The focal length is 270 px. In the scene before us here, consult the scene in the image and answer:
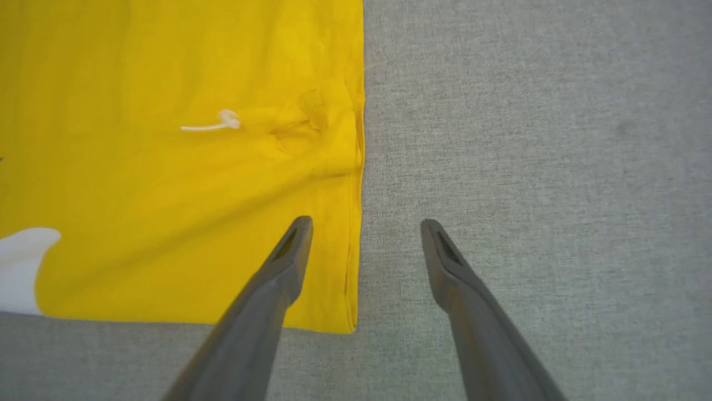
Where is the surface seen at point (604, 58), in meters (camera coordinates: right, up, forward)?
(0.123, 0.070, 0.130)

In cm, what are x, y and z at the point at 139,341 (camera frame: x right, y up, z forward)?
(-10.9, -7.1, 13.5)

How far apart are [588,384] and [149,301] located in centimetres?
19.8

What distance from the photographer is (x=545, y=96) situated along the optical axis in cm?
12.8

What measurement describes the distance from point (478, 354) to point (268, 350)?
4.9 cm

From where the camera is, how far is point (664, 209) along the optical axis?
0.116 metres

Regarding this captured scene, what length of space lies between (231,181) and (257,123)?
3.0 centimetres

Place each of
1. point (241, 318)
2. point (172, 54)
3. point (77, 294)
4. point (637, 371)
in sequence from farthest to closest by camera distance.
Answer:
point (172, 54), point (77, 294), point (637, 371), point (241, 318)

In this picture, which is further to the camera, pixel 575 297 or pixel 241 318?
pixel 575 297

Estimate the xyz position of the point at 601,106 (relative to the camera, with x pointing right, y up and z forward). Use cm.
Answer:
(11.6, 4.4, 12.5)

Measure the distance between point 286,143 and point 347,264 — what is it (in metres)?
0.064

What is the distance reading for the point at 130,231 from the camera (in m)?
0.132

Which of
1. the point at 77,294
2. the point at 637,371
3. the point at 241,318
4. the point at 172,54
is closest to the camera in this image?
the point at 241,318

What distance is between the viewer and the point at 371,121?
0.441ft

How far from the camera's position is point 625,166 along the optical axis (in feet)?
0.394

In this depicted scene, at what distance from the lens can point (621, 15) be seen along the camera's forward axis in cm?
13.4

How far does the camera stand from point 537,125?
0.126 meters

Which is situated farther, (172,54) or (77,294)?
(172,54)

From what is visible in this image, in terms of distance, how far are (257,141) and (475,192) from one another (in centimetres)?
10.4

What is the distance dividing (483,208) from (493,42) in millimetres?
85

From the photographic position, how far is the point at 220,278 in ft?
0.419

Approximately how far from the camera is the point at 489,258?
0.120 m
